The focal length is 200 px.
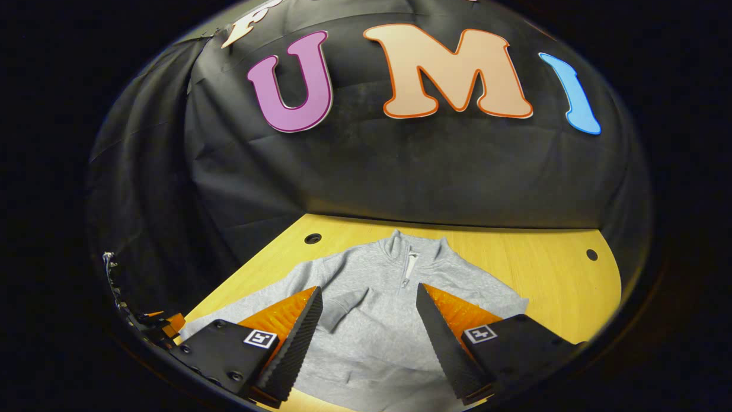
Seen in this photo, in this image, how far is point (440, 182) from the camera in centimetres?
44.1

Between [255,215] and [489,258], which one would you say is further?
[255,215]

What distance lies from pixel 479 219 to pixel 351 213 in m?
0.383

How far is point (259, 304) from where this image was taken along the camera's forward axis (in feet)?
1.006

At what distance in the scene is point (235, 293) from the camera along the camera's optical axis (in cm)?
35.9

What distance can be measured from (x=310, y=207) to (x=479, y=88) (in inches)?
25.47

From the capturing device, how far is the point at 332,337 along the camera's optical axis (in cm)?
23.9

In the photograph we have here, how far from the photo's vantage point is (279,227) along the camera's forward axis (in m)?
0.716

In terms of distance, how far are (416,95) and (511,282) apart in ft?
1.634

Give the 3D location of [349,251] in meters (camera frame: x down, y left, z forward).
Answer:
(0.121, 0.039, 0.439)

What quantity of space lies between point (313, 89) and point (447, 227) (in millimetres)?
541

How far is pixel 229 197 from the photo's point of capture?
612 mm

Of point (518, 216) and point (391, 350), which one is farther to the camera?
point (518, 216)

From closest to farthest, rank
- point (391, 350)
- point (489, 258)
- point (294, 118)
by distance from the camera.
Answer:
1. point (391, 350)
2. point (489, 258)
3. point (294, 118)

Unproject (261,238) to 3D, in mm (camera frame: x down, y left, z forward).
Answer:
(156, 457, 730)

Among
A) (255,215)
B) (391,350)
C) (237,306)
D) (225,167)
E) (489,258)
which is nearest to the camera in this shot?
(391,350)

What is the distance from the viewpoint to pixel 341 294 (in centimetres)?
33.6

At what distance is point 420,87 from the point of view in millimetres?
330

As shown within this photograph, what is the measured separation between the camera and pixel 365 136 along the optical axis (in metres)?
0.440

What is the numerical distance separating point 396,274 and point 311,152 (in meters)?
0.414

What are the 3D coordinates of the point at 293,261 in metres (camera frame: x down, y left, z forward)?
(0.167, 0.193, 0.462)

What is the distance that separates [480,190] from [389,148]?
0.256 m

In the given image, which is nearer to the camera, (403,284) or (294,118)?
(403,284)
